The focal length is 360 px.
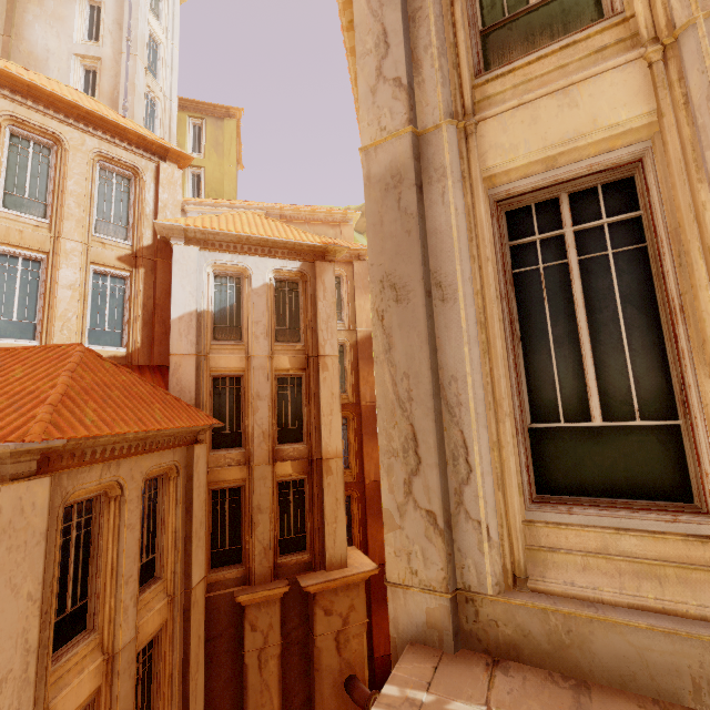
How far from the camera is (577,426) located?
2830 mm

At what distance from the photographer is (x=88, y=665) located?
6.77m

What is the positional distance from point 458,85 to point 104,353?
1263 cm

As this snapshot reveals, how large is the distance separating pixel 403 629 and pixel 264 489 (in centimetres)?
1055

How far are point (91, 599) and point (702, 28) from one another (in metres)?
11.5

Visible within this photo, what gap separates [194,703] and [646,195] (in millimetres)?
14287

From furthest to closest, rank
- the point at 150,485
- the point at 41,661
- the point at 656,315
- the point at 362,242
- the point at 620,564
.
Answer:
1. the point at 362,242
2. the point at 150,485
3. the point at 41,661
4. the point at 656,315
5. the point at 620,564

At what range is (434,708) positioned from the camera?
2.12 m

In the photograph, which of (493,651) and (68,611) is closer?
(493,651)

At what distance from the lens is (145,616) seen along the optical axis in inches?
331

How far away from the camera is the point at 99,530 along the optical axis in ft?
24.2

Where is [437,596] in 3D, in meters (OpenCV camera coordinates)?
(0.62, 1.81, 2.66)

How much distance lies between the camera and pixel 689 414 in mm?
2424

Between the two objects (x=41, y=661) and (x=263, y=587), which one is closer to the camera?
(x=41, y=661)

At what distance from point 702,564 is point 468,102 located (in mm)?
3934

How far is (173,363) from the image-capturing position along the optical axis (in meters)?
11.7

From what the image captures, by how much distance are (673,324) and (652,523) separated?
4.54 ft

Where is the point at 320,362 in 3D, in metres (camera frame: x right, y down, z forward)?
(-1.34, 0.28, 13.62)

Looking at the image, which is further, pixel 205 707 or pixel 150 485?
pixel 205 707

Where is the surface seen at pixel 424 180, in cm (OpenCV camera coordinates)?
(62, -157, 320)

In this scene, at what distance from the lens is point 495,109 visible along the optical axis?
122 inches

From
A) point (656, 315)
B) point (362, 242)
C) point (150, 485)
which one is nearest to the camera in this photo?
point (656, 315)

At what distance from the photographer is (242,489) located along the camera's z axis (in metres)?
12.5
